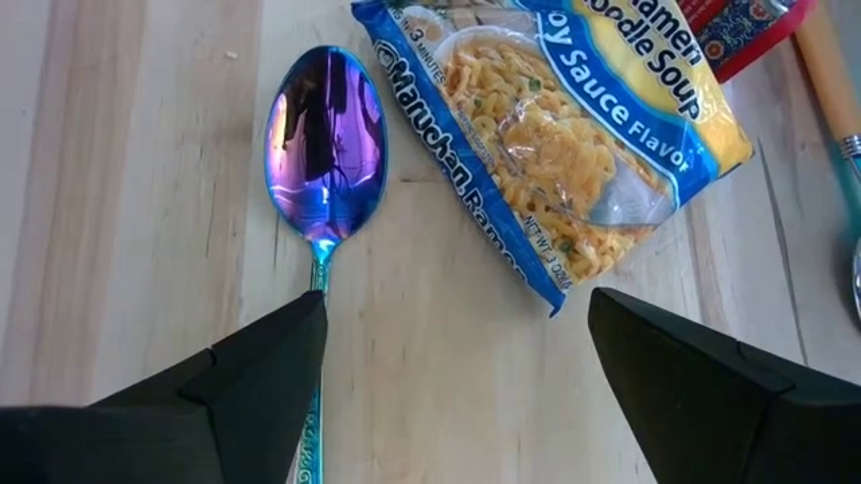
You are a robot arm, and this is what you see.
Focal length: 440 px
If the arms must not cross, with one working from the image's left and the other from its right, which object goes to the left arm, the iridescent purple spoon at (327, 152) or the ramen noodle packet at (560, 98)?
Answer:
The iridescent purple spoon.
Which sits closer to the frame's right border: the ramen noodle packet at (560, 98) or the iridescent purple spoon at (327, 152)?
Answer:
The ramen noodle packet.
